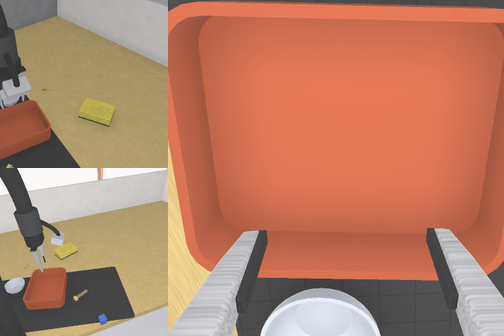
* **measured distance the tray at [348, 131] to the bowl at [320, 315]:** 0.15 m
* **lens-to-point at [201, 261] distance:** 0.24 m
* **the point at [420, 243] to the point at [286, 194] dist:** 0.09 m
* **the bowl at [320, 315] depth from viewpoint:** 0.30 m
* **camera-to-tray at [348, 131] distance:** 0.24 m
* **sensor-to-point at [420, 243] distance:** 0.26 m
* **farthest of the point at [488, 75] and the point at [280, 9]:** The point at [488, 75]
